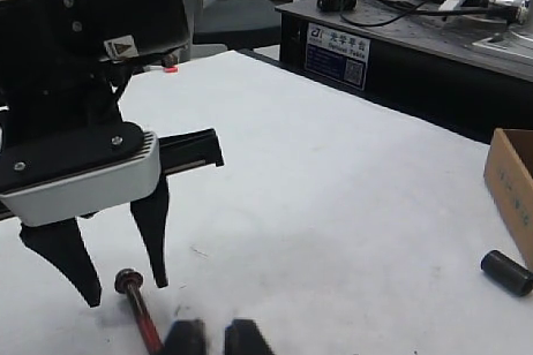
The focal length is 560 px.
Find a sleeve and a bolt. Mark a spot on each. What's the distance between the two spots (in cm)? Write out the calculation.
Sleeve: pixel (509, 272), depth ≈ 39.0 cm
Bolt: pixel (140, 318), depth ≈ 37.4 cm
Gap across the image ≈ 25.4 cm
Depth gap = 39.0 − 37.4 = 1.6 cm
Distance = √(gap across the image² + depth gap²) = √(25.4² + 1.6²) = 25.5 cm
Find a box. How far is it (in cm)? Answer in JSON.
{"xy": [530, 217], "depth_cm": 41.3}
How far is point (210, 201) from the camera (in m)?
0.505
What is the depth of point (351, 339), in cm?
36.2
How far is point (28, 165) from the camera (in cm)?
25.2
